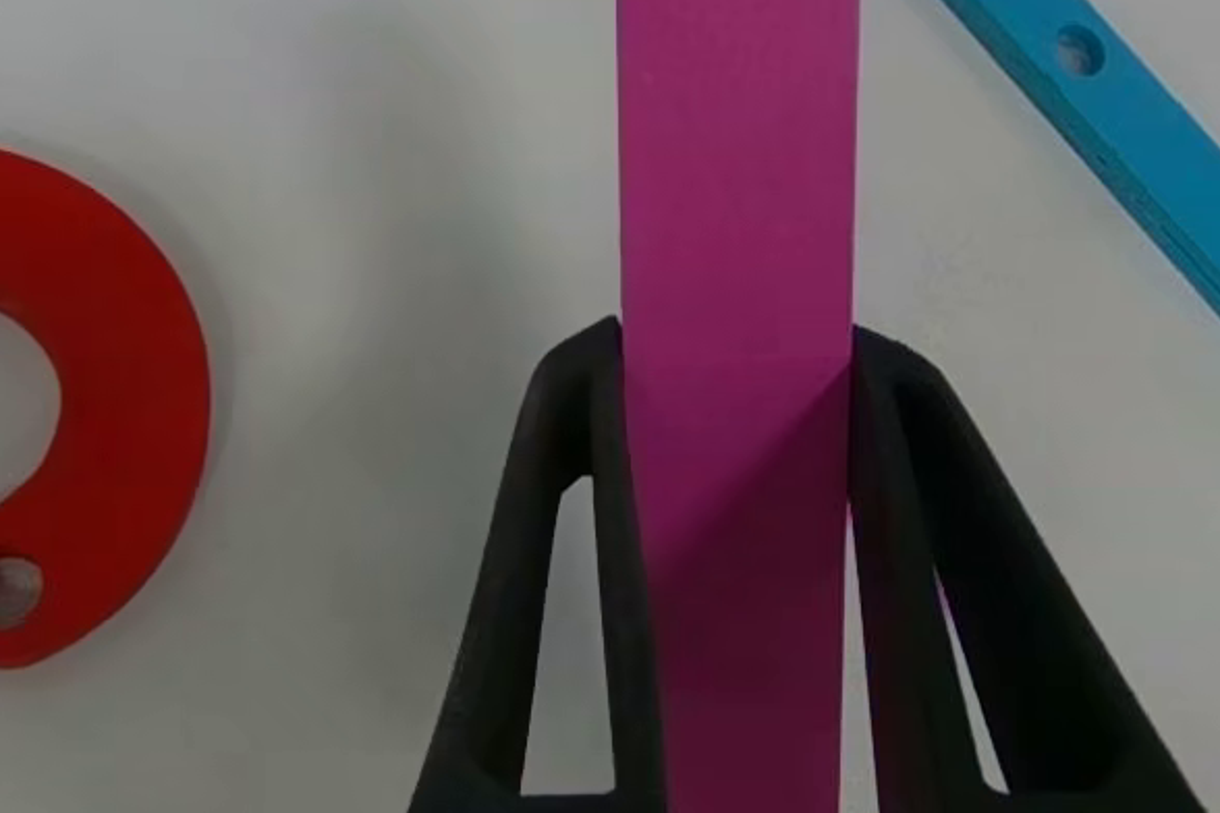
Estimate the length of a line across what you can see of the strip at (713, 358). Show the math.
Actual size: about 1.9 cm
Opposite edges: (623, 358), (851, 358)
Size in the image = 851 - 623 = 228 px
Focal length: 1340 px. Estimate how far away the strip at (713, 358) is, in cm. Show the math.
Depth = focal length * actual size / size in the image = 1340 * 1.9 / 228 = 11.2 cm
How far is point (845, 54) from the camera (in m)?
0.11
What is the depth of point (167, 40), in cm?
18.9
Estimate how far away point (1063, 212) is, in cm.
22.0
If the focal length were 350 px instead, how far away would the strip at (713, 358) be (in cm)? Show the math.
Depth = focal length * actual size / size in the image = 350 * 1.9 / 228 = 2.9 cm
